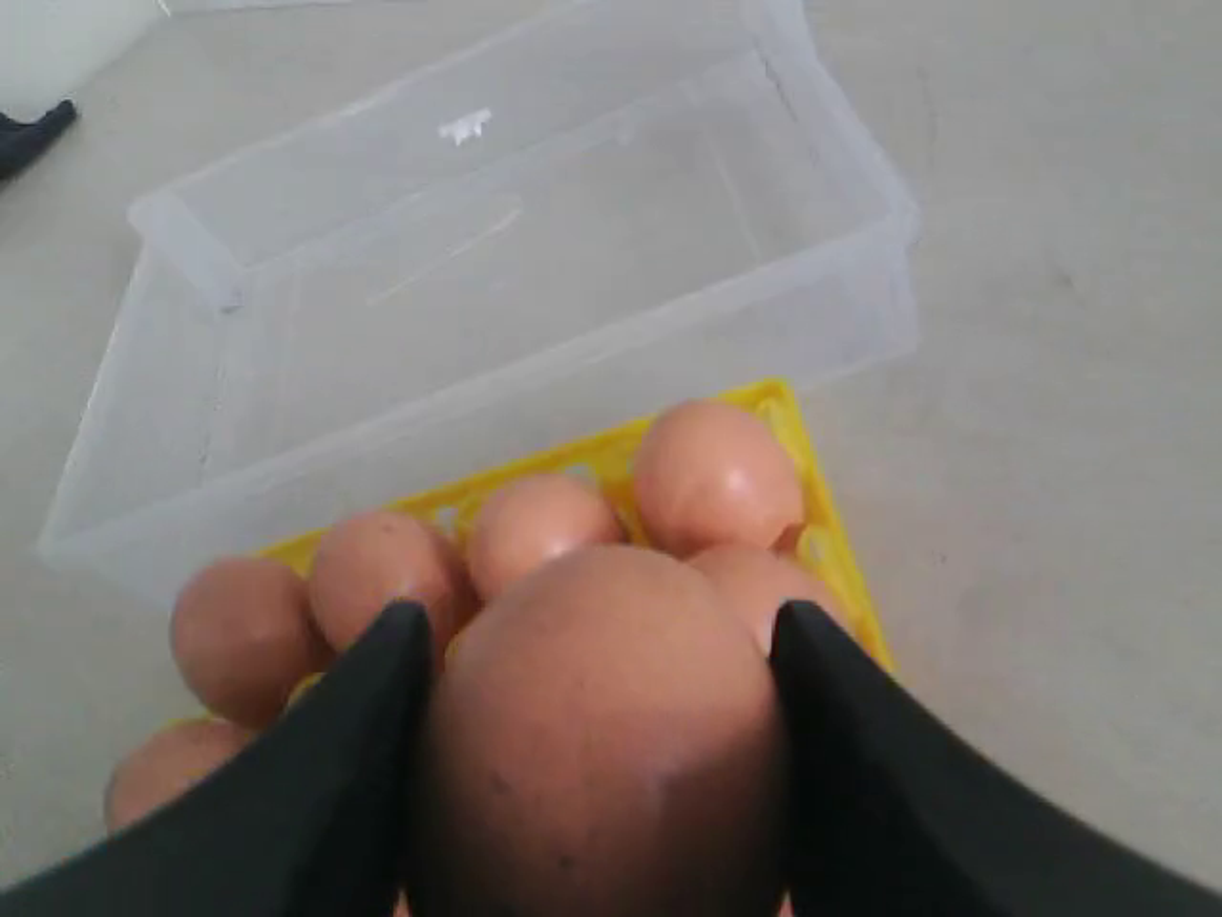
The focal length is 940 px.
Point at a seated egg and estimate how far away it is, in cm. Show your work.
Pixel: (711, 476)
Edges: (634, 481), (794, 474)
Span in pixels = √((794 − 634)² + (481 − 474)²) = 160 px
True span ≈ 4.0 cm
Depth = focal length × true span ÷ span in pixels = 940 × 4.0 ÷ 160 = 23.5 cm
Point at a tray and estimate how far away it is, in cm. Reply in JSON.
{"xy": [820, 501], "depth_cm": 24.8}
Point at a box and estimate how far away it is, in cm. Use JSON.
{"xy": [575, 365], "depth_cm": 28.7}
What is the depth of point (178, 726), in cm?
24.6
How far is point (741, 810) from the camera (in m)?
0.089
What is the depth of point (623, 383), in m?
0.298
